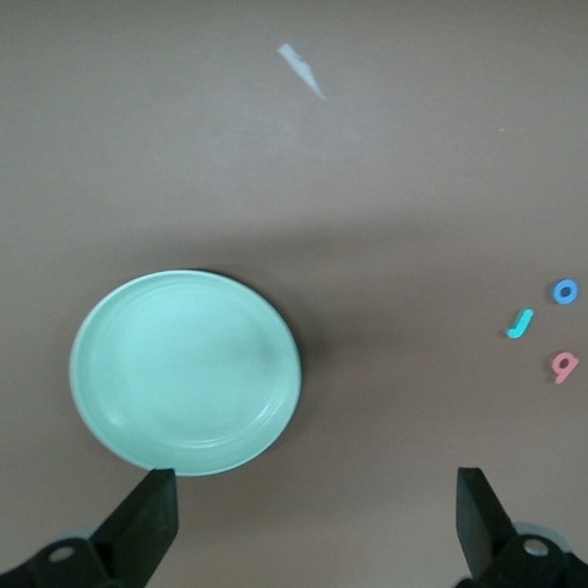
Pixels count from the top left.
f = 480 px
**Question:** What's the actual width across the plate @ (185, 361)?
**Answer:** 200 mm.

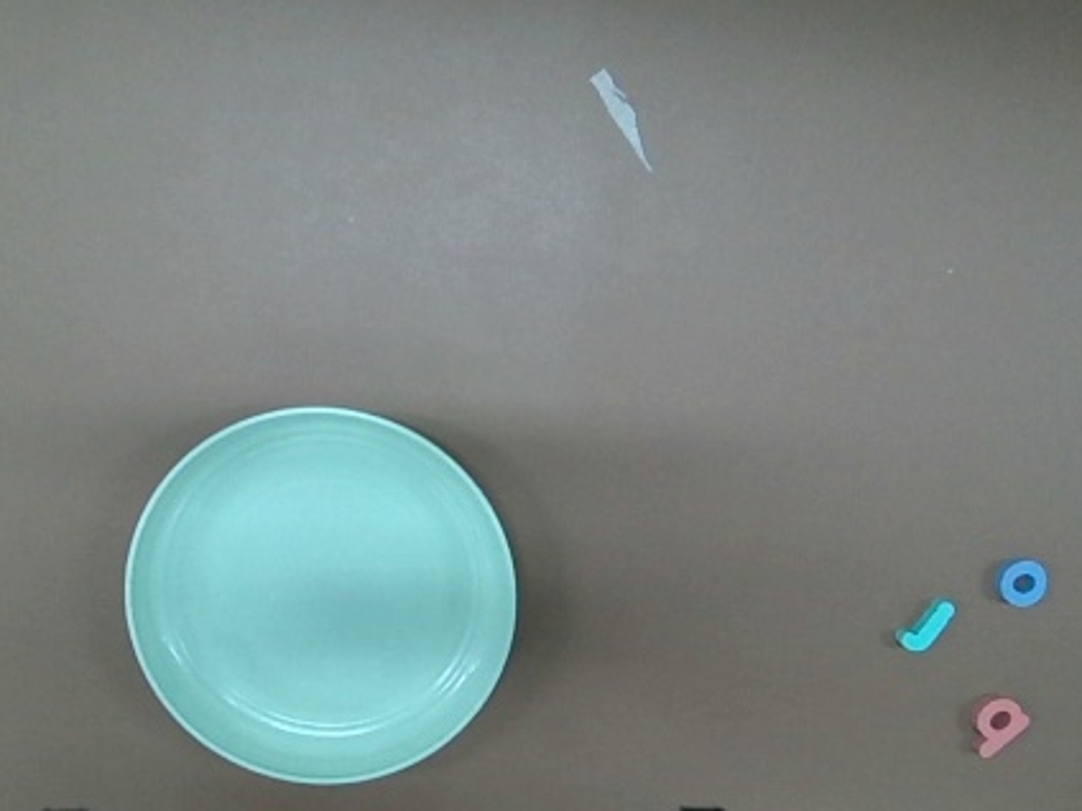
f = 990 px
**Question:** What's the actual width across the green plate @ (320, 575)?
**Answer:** 196 mm.

